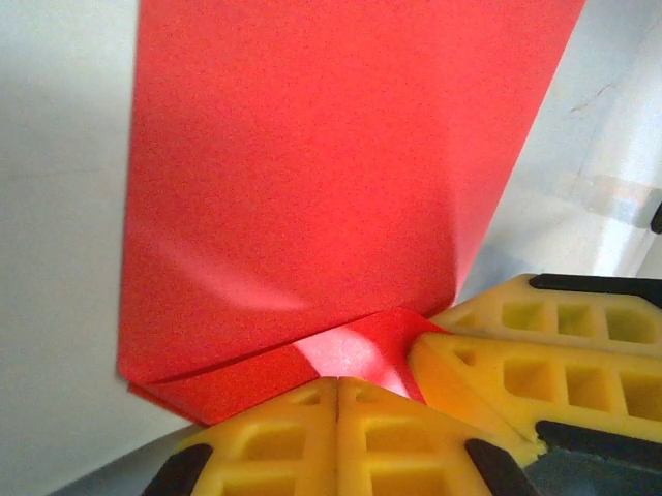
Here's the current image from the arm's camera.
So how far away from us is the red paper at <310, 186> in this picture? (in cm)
around 6.7 centimeters
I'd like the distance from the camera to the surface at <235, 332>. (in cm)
around 6.8 centimeters
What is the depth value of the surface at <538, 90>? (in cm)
around 11.1 centimeters
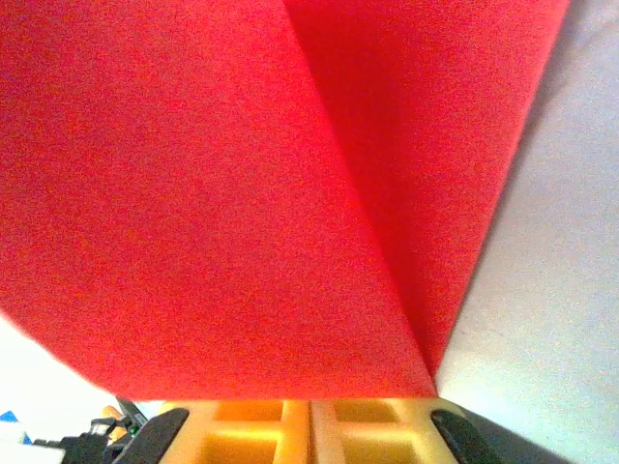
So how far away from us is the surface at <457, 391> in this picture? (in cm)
around 6.2 centimeters
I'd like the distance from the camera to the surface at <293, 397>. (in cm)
around 6.8 centimeters
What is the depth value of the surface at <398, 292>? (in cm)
around 6.5 centimeters
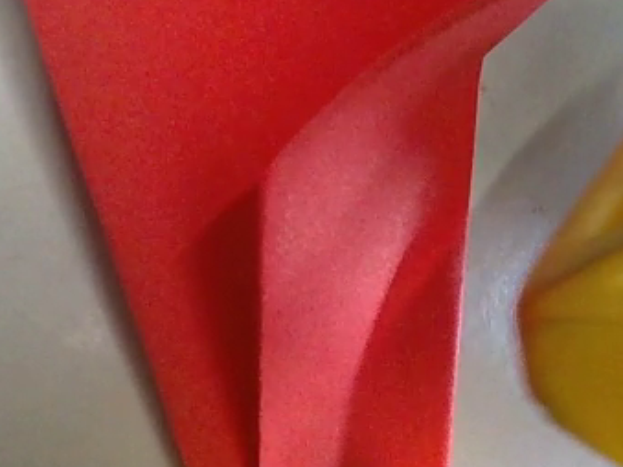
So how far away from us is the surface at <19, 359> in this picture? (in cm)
around 6.3 centimeters
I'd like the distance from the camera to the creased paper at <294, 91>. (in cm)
around 7.6 centimeters
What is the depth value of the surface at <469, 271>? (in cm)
around 10.4 centimeters
